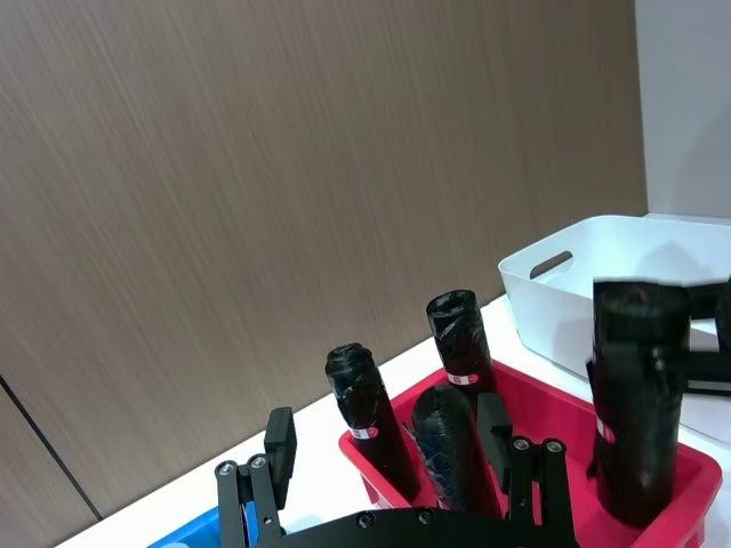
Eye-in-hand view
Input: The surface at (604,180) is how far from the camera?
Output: 79.1 cm, roughly.
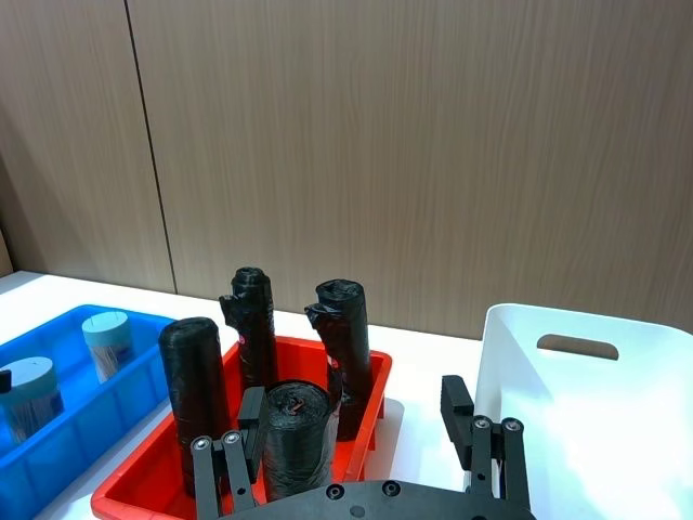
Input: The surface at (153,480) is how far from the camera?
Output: 34.4 cm, roughly.
